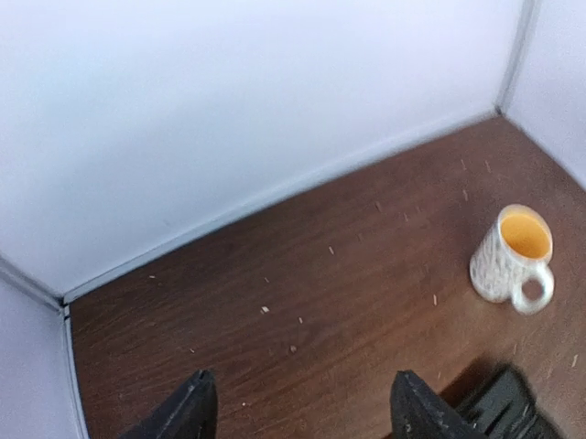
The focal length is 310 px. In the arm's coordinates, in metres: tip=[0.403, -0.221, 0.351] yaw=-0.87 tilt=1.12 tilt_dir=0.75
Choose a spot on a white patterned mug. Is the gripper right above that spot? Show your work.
White patterned mug: pixel (514, 255)
Spot straight below the gripper: (327, 429)
Gap right in the image ≈ 0.250 m
Gap up in the image ≈ 0.167 m
Image right, in the arm's axes = (cos(yaw), sin(yaw)) = (cos(-0.87), sin(-0.87)) = (0.645, -0.764)
Image up, in the arm's axes = (-sin(yaw), cos(yaw)) = (0.764, 0.645)
Move = gap right × image right + gap up × image up = 0.250 × (0.645, -0.764) + 0.167 × (0.764, 0.645) = (0.289, -0.083) m
New position = tip + move = (0.403, -0.221) + (0.289, -0.083) = (0.692, -0.304) m
Distance to move = √(0.289² + (-0.083)²) = 0.301 m
Lined up (within 0.02 m)? 0.301 ≥ 0.02, so no
